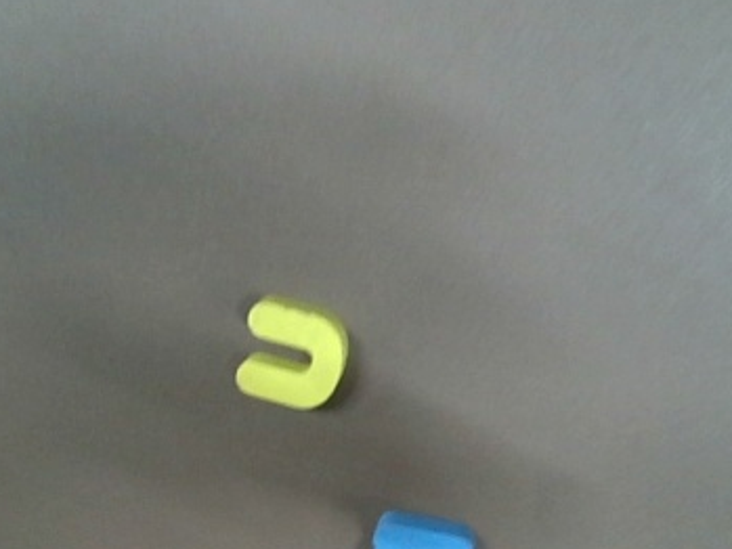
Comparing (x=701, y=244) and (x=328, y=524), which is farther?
(x=328, y=524)

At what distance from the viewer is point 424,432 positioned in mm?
192

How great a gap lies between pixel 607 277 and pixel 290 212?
7.3 cm

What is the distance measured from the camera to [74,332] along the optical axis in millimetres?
201

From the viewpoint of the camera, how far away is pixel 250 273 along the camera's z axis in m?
0.192

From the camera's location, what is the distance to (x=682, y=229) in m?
0.177

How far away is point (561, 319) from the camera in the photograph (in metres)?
0.184

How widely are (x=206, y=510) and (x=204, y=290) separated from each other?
0.057 m

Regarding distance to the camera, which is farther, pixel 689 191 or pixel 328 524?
pixel 328 524

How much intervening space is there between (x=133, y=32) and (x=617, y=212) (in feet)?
0.382

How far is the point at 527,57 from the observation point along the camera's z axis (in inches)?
6.94

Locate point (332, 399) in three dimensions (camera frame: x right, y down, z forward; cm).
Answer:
(-0.8, 3.0, 19.4)

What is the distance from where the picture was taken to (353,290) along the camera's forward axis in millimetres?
189

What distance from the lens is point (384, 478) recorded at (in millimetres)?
195

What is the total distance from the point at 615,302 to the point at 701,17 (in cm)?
6.2

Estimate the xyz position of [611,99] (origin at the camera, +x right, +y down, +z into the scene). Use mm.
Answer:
(52, -37, 175)

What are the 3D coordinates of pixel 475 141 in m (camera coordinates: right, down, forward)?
(0.024, -0.029, 0.181)

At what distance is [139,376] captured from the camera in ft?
0.657

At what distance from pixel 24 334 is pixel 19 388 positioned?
0.048 feet

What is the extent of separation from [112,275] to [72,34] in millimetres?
57
